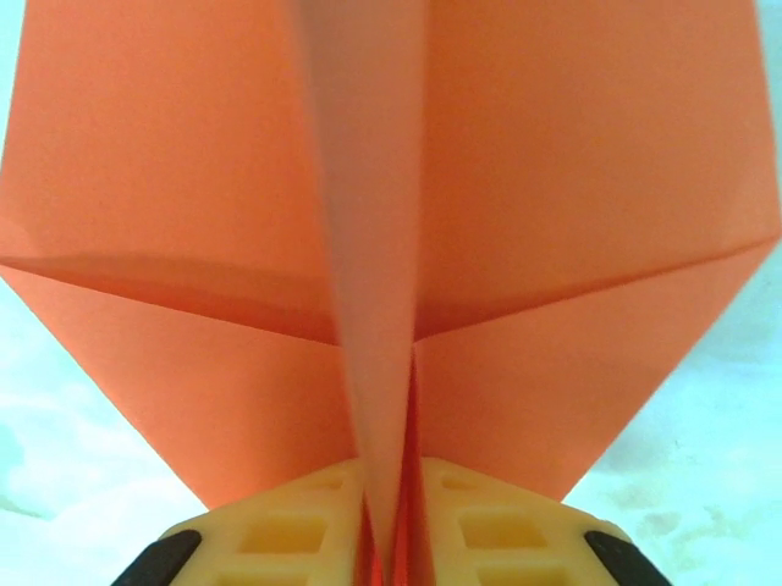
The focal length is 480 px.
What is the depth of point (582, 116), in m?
0.073
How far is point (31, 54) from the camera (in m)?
0.071
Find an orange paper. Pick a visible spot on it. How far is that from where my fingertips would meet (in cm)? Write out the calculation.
Where the fingertips would meet: pixel (394, 479), depth ≈ 9.3 cm
Orange paper: pixel (273, 200), depth ≈ 7.8 cm
Ahead = object depth - fingertip depth = 7.8 - 9.3 = -1.5 cm
Right of the fingertips ≈ -2.0 cm
Down from the fingertips ≈ -5.1 cm
Total distance = sqrt(ahead^2 + right^2 + down^2) = sqrt((-1.5)^2 + (-2.0)^2 + (-5.1)^2) = 5.7 cm
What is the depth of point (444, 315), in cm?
8.3
